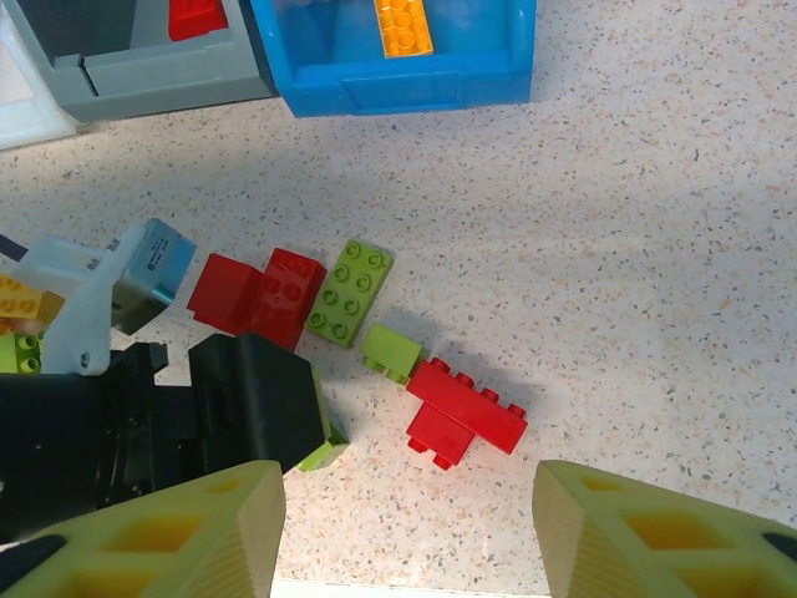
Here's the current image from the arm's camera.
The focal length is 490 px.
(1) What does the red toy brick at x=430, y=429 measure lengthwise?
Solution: 0.031m
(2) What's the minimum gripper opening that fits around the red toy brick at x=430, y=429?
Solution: 0.019m
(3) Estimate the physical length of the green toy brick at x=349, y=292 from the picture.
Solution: 0.064m
